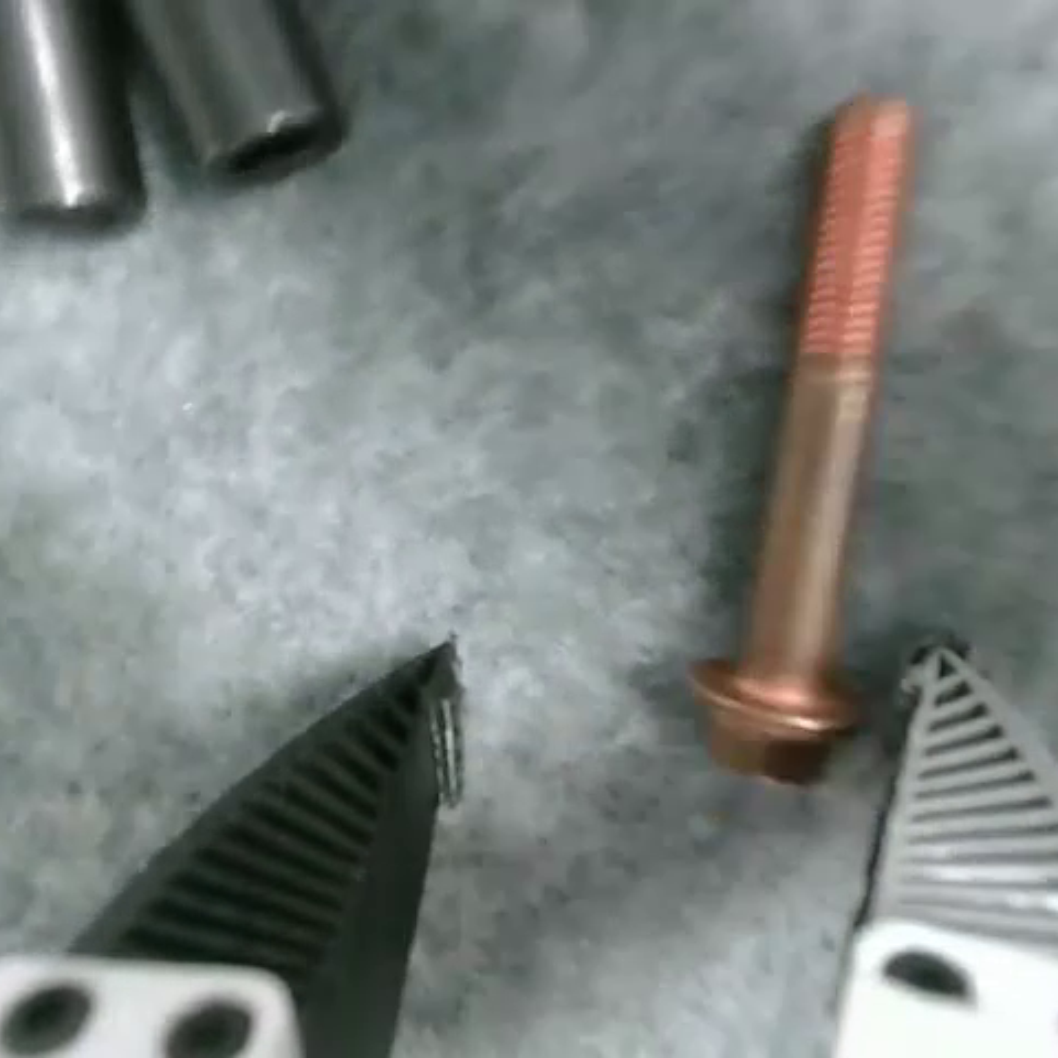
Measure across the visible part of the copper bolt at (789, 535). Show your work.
Physical span ≈ 7.5 cm
Endpoints: (765, 774), (832, 123)
Span in the image = √((832 - 765)² + (774 - 123)²) = 654 px
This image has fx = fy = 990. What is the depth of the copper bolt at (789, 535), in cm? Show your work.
Depth = focal length · physical span / span in the image = 990 · 7.5 / 654 = 11.4 cm
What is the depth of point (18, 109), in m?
0.122
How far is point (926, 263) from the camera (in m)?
0.114
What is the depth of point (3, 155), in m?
0.125
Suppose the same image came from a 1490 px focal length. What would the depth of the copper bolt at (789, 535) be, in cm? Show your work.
Depth = focal length · physical span / span in the image = 1490 · 7.5 / 654 = 17.1 cm
